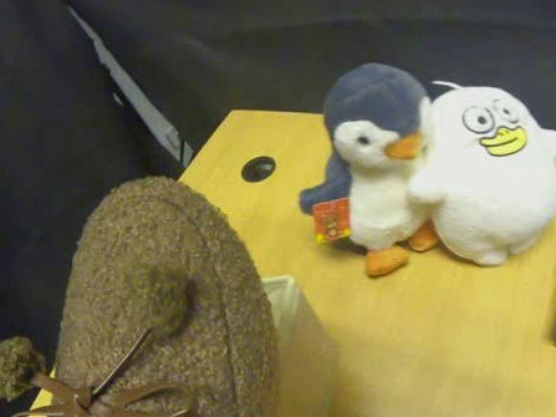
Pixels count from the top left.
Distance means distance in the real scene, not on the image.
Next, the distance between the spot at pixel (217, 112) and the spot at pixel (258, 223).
around 43.3 centimetres
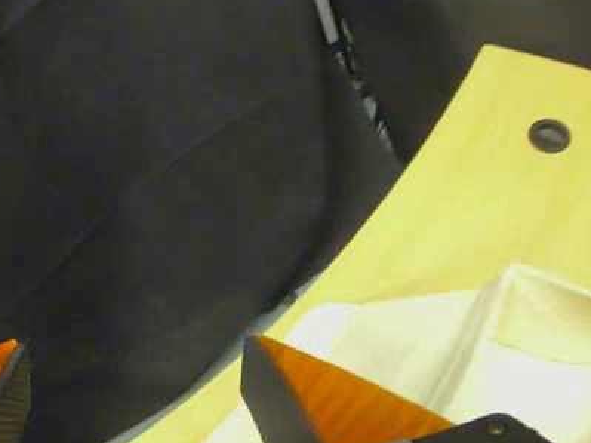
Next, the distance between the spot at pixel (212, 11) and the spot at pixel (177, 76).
around 13.8 centimetres
